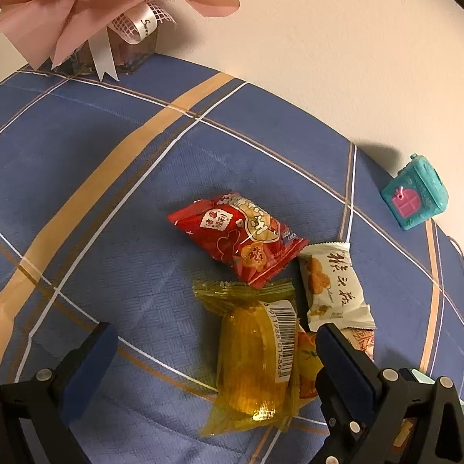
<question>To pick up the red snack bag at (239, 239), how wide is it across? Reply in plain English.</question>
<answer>0.050 metres or so.</answer>
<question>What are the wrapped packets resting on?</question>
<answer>The wrapped packets are resting on a blue cloth with a pattern of white and tan stripes.</answer>
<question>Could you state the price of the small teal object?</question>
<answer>The price of the small teal object cannot be determined from the photo.</answer>
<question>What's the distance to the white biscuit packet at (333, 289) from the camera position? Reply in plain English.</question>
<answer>Roughly 0.167 metres.</answer>
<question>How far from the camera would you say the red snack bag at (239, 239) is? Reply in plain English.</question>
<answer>0.152 metres, roughly.</answer>
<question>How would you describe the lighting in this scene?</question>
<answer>Bright enough, with soft shadows.</answer>
